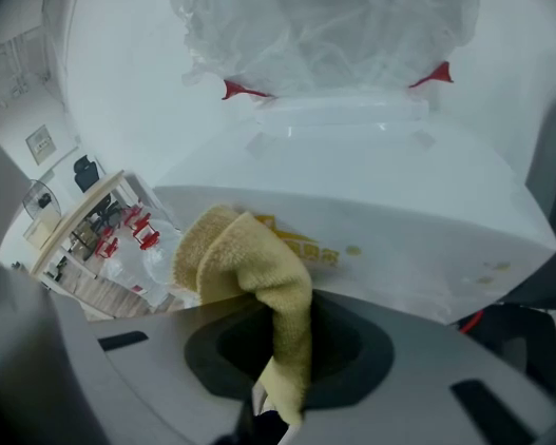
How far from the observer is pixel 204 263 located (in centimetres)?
8.6

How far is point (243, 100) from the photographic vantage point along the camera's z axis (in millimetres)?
303

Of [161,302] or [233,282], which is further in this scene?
[161,302]

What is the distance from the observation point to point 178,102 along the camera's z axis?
375 mm

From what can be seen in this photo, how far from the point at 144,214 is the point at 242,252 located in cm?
123.0

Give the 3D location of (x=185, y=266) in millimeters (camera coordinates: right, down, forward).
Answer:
(-58, 27, 92)

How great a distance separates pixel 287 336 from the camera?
0.09 meters

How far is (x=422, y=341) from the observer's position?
0.128 feet

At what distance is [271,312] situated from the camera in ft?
0.28

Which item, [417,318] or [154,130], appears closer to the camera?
[417,318]

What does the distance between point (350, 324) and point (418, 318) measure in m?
0.03

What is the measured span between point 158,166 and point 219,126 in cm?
54.7

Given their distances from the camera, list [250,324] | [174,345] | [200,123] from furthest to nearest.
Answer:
1. [200,123]
2. [250,324]
3. [174,345]

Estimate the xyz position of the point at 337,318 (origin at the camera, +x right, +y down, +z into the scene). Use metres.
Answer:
(0.027, 0.047, 0.068)

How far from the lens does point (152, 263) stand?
2.211 feet

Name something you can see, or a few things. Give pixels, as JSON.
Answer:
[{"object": "white dispenser", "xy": [398, 210]}]

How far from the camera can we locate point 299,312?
8.4 cm
